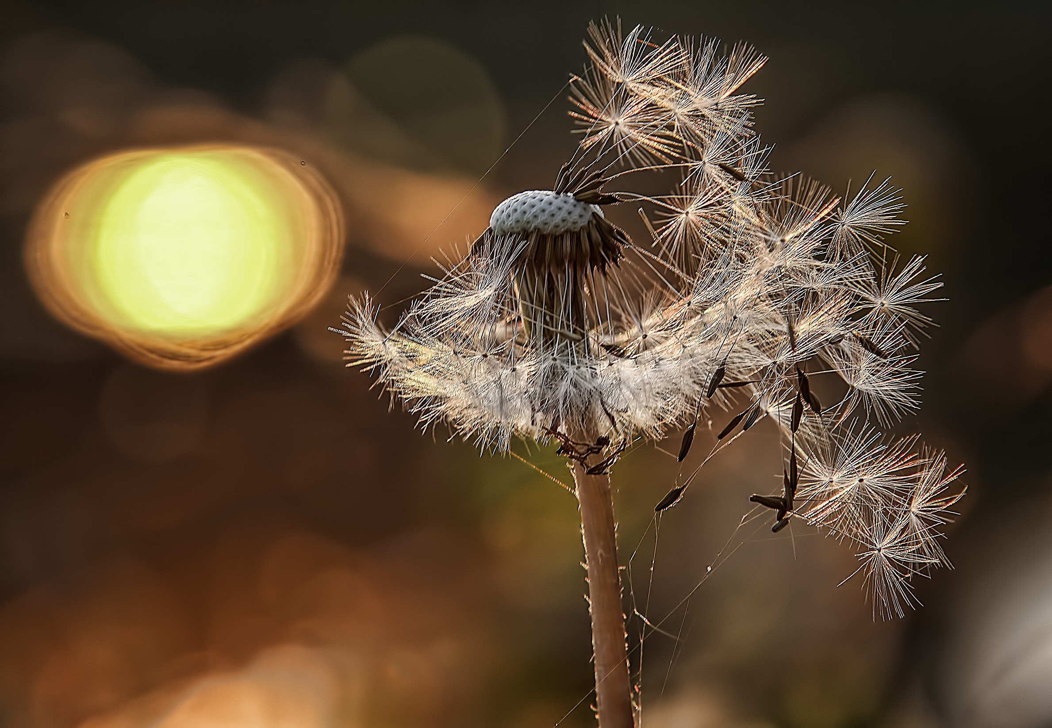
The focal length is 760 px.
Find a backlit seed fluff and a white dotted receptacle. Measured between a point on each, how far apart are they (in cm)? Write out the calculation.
Backlit seed fluff: pixel (685, 302), depth ~ 6.5 cm
White dotted receptacle: pixel (541, 212), depth ~ 5.9 cm
Difference in the image plane ~ 1.4 cm
Depth difference = 6.5 - 5.9 = 0.6 cm
Straight-line distance = sqrt(difference in the image plane**2 + depth difference**2) = sqrt(1.4**2 + 0.6**2) = 1.5 cm
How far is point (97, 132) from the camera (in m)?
0.09
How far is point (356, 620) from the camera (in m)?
0.10
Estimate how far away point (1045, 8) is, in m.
0.09
